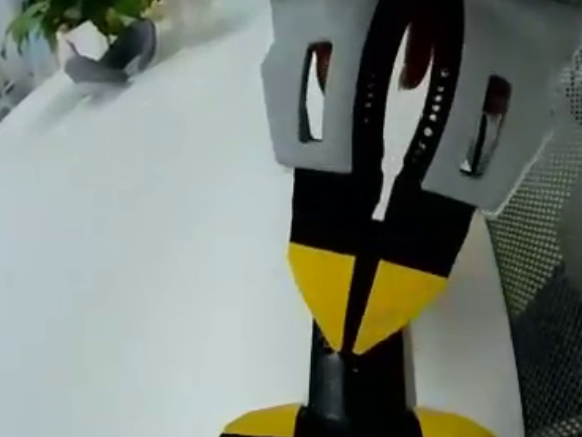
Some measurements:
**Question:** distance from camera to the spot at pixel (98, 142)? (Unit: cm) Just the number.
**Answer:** 33

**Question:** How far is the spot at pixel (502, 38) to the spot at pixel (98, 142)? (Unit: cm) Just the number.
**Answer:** 39

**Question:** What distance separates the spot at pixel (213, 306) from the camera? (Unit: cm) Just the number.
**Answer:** 17

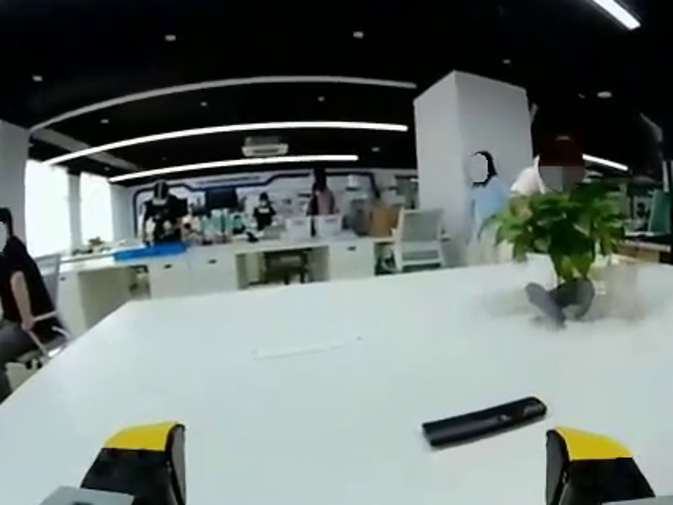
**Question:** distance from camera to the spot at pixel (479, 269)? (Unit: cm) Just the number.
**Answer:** 122

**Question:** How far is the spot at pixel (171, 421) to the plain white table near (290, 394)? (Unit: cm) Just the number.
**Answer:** 17

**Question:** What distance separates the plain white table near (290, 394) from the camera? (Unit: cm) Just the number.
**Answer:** 43

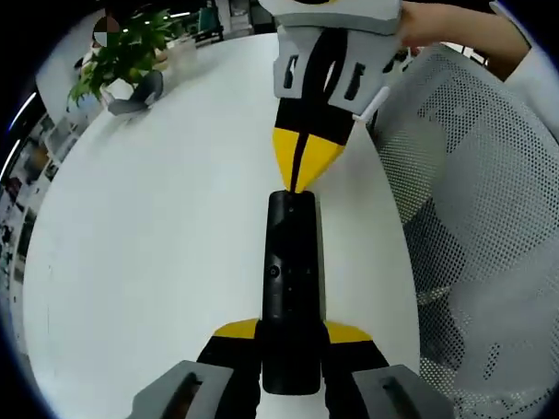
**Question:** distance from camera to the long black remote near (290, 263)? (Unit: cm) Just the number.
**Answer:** 12

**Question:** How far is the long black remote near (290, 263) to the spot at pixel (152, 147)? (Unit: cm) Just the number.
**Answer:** 29

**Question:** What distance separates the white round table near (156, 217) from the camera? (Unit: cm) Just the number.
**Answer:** 18

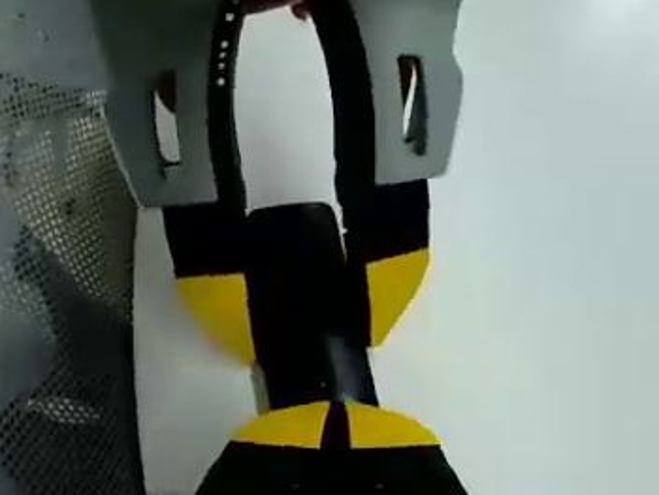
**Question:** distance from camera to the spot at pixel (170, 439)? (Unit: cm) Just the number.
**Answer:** 13

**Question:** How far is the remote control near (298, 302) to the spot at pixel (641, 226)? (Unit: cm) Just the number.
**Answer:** 21

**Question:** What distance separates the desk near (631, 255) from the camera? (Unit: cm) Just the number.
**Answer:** 18

